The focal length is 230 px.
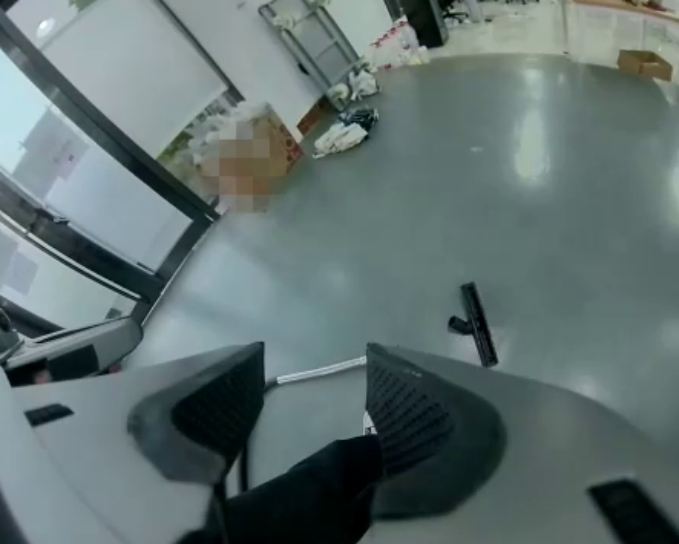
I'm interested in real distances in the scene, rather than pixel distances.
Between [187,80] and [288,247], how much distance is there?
153.3 centimetres

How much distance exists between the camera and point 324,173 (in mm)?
1418

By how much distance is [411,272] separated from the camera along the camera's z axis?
88.2 centimetres

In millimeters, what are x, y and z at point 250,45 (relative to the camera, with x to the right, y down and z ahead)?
(-645, -1688, 1161)

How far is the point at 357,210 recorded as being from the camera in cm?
113.9

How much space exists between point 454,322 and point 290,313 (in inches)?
26.29

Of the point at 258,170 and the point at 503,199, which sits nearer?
the point at 503,199

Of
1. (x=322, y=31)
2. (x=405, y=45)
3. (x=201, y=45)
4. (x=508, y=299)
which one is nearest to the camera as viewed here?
(x=508, y=299)

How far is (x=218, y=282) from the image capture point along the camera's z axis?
1371 mm

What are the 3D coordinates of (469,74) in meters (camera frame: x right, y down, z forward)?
(1.035, -1.436, 1.260)

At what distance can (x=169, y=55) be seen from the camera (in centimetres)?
95.8

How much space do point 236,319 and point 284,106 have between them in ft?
5.523

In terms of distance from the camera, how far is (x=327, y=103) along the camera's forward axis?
1.811 metres

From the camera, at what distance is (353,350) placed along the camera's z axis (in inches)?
33.32

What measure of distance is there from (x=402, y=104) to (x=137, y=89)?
1932 millimetres

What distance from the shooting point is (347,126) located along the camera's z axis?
4.575ft

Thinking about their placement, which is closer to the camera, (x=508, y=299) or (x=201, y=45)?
(x=508, y=299)
